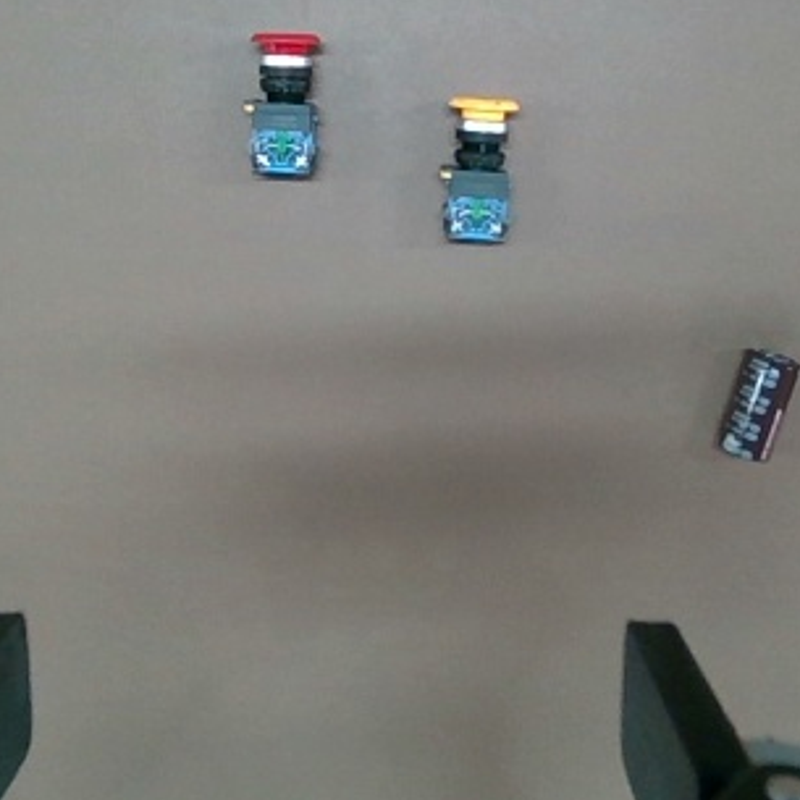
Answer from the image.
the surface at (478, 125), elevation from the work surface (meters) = 0.027
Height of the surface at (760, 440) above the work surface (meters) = 0.030
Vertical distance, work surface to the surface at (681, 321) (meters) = 0.000
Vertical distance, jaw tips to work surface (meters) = 0.441
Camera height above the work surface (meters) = 0.594
